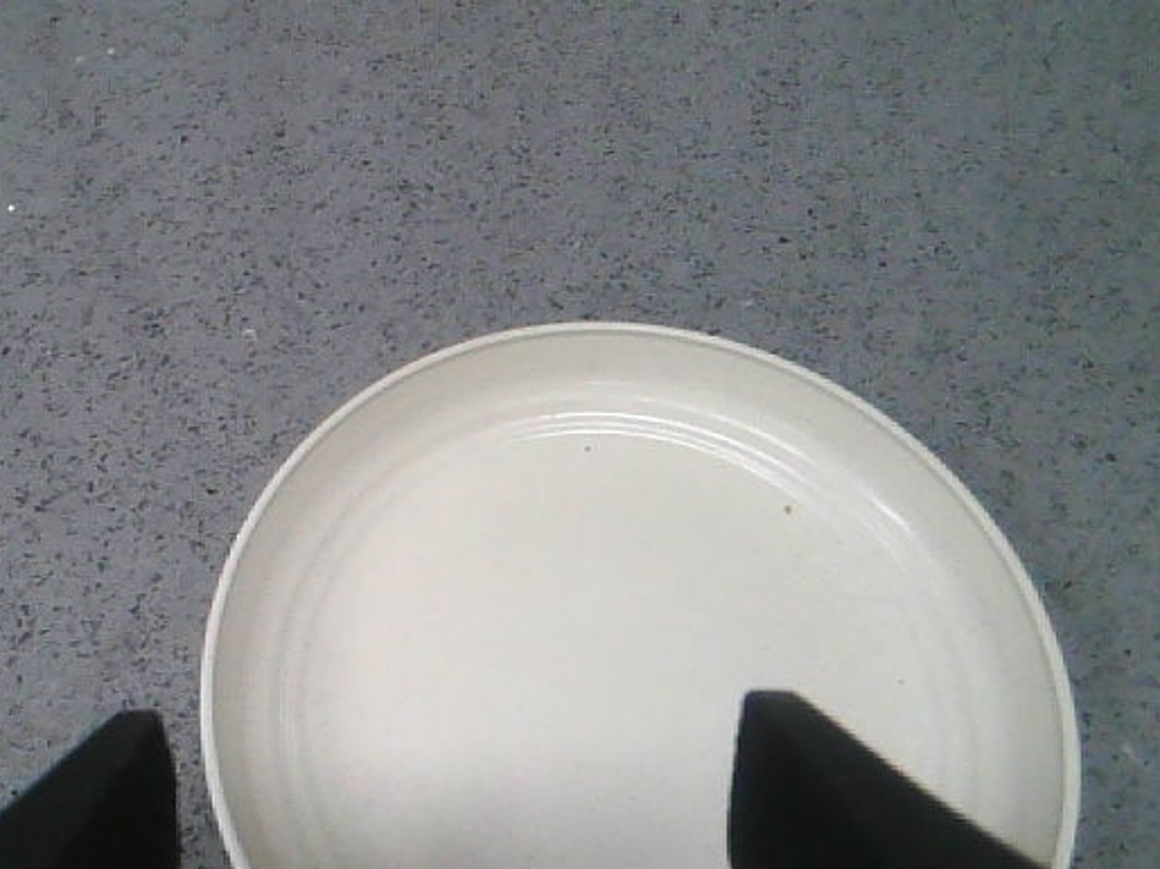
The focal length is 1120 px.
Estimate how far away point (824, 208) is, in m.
0.374
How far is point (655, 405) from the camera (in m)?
0.313
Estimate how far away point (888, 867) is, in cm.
8.5
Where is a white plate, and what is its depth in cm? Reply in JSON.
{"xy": [508, 592], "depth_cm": 29.2}
